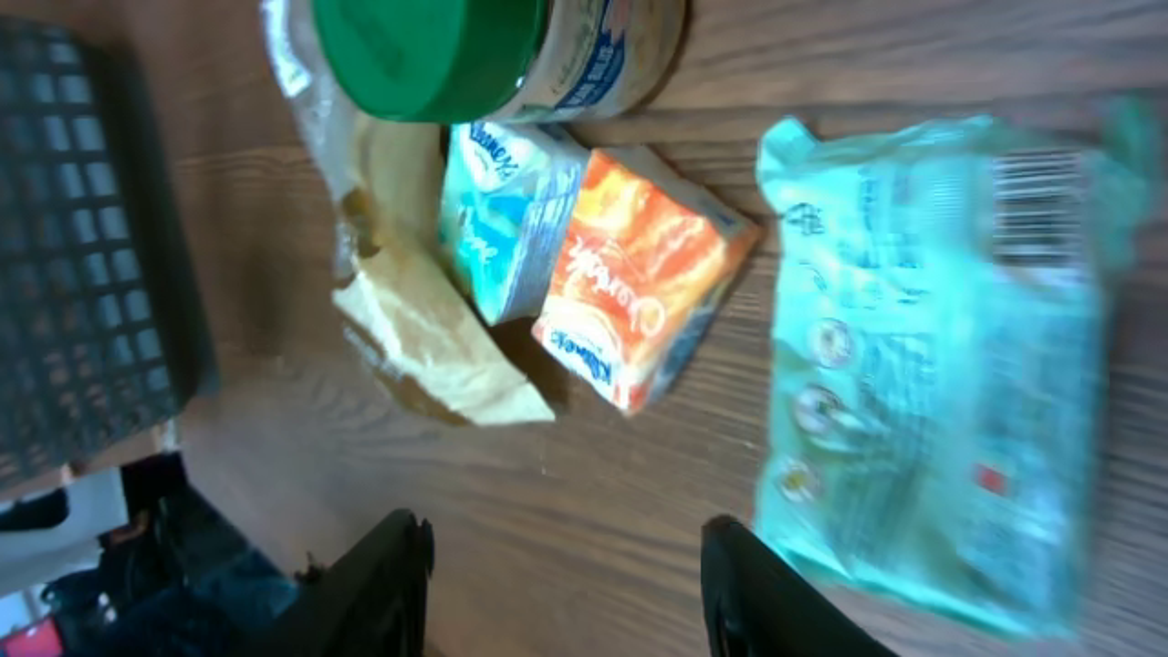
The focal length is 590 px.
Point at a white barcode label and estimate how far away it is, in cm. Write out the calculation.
Position in the image: (1035, 174)
Endpoints: (1038, 150), (1038, 267)
Size in pixels = 267 - 150 = 117 px
True size ≈ 2.3 cm
Distance from the camera = focal length · true size / size in pixels = 590 · 2.3 / 117 = 11.6 cm
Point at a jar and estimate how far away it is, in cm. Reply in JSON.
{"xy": [435, 61], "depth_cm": 12.9}
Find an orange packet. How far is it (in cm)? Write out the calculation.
Position in the image: (659, 243)
Endpoints: (566, 239), (709, 323)
Size in pixels = √((709 - 566)² + (323 - 239)²) = 166 px
True size ≈ 5.2 cm
Distance from the camera = focal length · true size / size in pixels = 590 · 5.2 / 166 = 18.5 cm
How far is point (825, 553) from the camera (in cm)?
15.1
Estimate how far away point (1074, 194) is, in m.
0.11
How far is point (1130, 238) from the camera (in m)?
0.12
